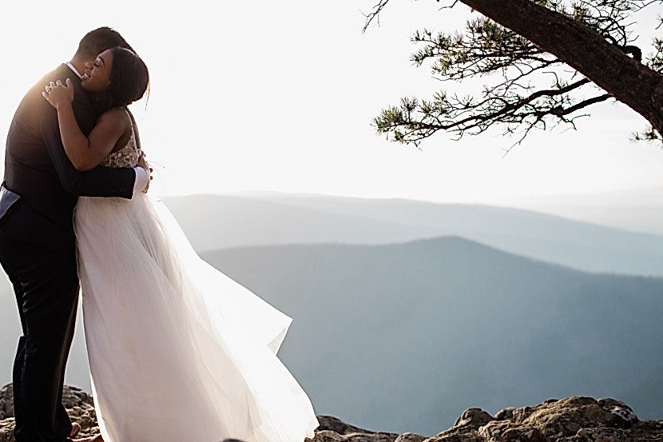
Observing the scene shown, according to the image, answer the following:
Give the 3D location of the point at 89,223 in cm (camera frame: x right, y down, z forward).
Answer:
(-77, 1, 231)

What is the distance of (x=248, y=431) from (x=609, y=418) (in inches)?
60.2

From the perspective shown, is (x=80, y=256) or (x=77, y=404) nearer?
(x=80, y=256)

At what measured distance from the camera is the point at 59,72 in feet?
7.48

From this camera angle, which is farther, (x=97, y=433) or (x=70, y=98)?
(x=97, y=433)

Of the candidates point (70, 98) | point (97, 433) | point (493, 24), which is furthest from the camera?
point (493, 24)

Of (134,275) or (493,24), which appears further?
(493,24)

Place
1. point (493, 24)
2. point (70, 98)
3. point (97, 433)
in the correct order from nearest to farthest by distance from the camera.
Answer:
point (70, 98), point (97, 433), point (493, 24)

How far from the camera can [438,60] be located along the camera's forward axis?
3.57m

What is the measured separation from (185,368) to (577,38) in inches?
67.0

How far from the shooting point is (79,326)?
634 centimetres

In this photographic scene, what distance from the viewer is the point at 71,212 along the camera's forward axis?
2.34 meters

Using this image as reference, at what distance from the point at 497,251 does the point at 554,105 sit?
5174mm

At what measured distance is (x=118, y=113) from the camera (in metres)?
2.25

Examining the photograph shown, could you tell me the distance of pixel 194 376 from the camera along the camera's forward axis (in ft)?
7.76

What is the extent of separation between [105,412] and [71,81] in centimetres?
106

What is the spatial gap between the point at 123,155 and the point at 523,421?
6.71 feet

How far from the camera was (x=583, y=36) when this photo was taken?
248cm

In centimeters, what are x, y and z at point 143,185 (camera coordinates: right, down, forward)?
(-61, -12, 237)

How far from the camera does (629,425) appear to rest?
3006 millimetres

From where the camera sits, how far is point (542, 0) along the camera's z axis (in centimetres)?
355

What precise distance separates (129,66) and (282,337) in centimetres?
122

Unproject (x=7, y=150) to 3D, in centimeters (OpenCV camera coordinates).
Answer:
(-105, -23, 233)
